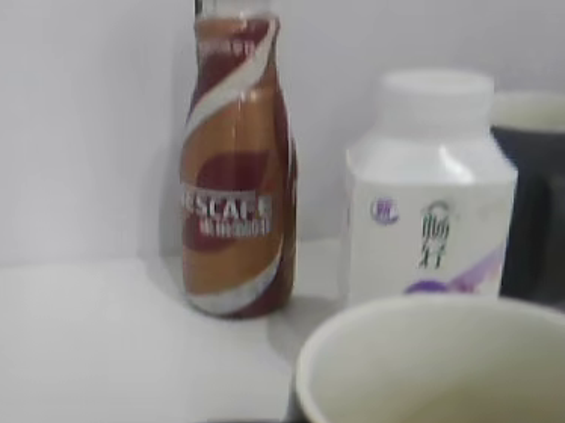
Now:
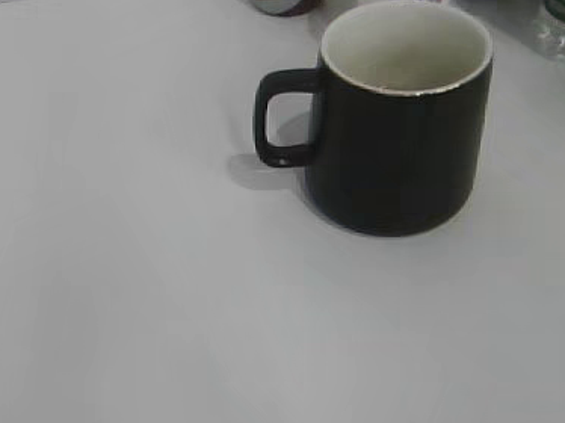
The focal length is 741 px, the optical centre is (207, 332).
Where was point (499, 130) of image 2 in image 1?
out of view
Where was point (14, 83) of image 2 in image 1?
out of view
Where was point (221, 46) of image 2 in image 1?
[134, 357]
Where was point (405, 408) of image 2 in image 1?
out of view
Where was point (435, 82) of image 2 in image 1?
out of view
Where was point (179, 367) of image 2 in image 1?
out of view
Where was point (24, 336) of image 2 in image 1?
out of view
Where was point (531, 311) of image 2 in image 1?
out of view
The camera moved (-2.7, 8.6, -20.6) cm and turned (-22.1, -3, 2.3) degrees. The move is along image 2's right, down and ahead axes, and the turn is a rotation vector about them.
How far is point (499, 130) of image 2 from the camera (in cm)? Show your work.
In image 1: out of view, so can't triangulate
Depth by eye ≈ 44.1 cm
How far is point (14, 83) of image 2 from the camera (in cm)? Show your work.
In image 1: out of view, so can't triangulate
Depth by eye ≈ 51.2 cm
